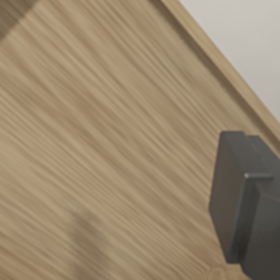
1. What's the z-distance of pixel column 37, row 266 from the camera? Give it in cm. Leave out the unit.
27.1
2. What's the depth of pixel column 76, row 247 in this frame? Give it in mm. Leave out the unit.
262
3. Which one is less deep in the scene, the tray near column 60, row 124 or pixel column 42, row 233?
tray near column 60, row 124
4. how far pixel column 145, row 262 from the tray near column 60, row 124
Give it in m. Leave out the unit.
0.129
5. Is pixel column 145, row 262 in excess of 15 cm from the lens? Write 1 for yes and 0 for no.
1
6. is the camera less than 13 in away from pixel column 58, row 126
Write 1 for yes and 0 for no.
1
